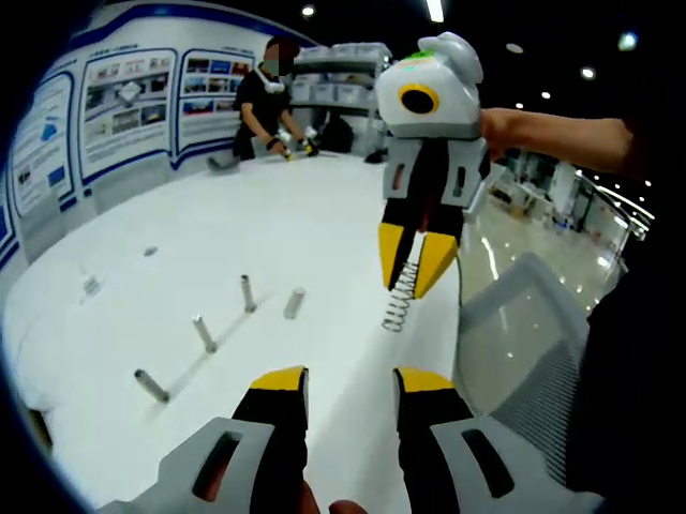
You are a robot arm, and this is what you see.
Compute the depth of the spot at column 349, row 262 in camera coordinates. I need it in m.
0.43 meters
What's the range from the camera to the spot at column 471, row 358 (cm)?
28 centimeters
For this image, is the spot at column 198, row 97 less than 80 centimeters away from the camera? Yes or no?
no
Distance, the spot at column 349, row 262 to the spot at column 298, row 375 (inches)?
13 inches
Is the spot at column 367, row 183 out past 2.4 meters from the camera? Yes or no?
no
